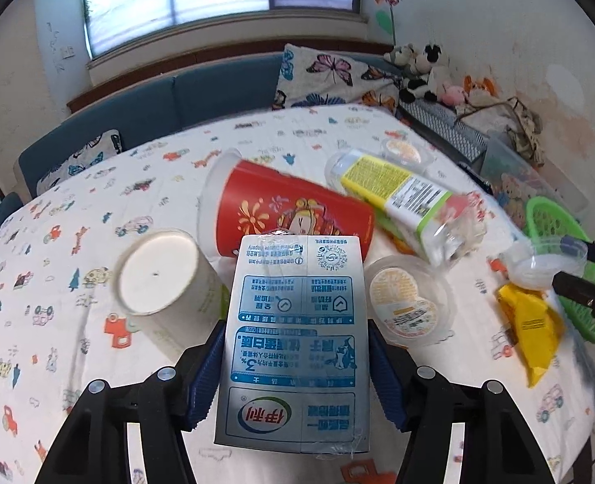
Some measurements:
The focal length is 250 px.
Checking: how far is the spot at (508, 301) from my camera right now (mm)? 162
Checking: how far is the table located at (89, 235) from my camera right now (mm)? 245
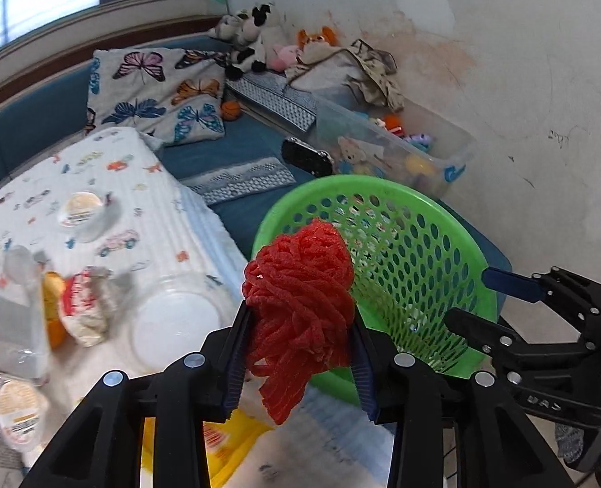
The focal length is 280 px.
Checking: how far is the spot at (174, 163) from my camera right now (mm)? 834
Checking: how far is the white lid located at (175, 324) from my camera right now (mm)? 201
